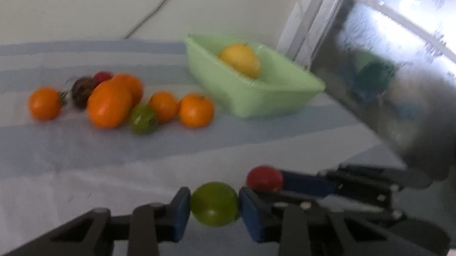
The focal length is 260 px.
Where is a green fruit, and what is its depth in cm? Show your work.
Pixel: (214, 204)
Edges: (214, 181), (215, 227)
Span in pixels = √((215 − 214)² + (227 − 181)²) = 46 px
True span ≈ 2.5 cm
Depth = focal length × true span ÷ span in pixels = 260 × 2.5 ÷ 46 = 14.1 cm
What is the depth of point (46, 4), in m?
0.302
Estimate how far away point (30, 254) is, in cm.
5.4
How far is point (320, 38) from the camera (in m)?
0.622
